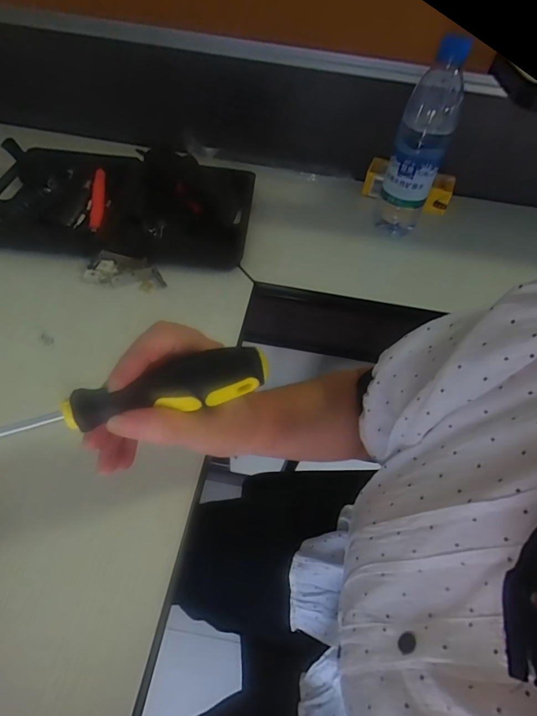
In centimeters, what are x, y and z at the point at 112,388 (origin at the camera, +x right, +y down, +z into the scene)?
(-7.9, 1.5, 20.5)

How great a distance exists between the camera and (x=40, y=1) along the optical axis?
1.883 ft

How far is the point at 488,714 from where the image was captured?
187 millimetres

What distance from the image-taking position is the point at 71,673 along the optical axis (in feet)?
0.843

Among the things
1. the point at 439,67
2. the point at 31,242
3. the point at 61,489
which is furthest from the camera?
the point at 31,242

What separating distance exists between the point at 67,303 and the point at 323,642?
1.553 feet

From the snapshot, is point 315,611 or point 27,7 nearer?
point 315,611

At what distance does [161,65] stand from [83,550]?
59.5 cm

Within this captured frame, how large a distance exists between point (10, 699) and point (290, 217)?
57.2cm

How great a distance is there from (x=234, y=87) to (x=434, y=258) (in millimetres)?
374

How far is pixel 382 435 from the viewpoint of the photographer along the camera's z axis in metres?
0.333

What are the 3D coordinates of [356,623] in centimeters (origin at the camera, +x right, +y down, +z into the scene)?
(5.8, 17.6, 26.8)

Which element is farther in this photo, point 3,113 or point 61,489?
point 3,113

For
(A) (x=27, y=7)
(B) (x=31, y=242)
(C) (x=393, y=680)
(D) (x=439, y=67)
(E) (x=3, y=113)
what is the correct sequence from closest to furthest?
1. (C) (x=393, y=680)
2. (D) (x=439, y=67)
3. (B) (x=31, y=242)
4. (A) (x=27, y=7)
5. (E) (x=3, y=113)

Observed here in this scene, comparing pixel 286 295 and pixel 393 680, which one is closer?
pixel 393 680

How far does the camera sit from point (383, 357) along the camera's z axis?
350 millimetres

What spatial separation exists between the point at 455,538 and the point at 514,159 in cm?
62.5

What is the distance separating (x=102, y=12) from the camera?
0.567 m

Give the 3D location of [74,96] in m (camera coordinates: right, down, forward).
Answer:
(-0.308, -0.416, 0.642)

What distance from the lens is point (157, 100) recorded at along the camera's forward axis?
60.0 centimetres

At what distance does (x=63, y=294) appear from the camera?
1.483 feet

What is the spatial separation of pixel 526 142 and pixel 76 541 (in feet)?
2.519

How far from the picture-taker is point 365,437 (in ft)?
1.137
